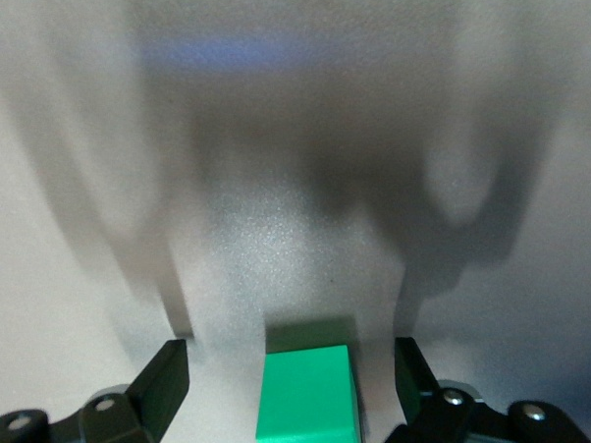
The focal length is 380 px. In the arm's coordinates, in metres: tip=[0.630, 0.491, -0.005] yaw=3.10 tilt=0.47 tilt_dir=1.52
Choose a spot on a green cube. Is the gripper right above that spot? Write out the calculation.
Green cube: at (308, 403)
Spot straight below the gripper: (291, 347)
Offset right in the picture ≈ 0.008 m
Offset up in the picture ≈ 0.004 m
Picture right, in the arm's axes = (cos(yaw), sin(yaw)) = (cos(3.10), sin(3.10)) = (-0.999, 0.042)
Picture up, in the arm's axes = (-sin(yaw), cos(yaw)) = (-0.042, -0.999)
Move = offset right × picture right + offset up × picture up = 0.008 × (-0.999, 0.042) + 0.004 × (-0.042, -0.999) = (-0.008, -0.004) m
Target = tip + move = (0.630, 0.491) + (-0.008, -0.004) = (0.622, 0.487) m
Distance to move = √((-0.008)² + (-0.004)²) = 0.009 m
Lined up (within 0.02 m)? 0.009 < 0.02, so yes
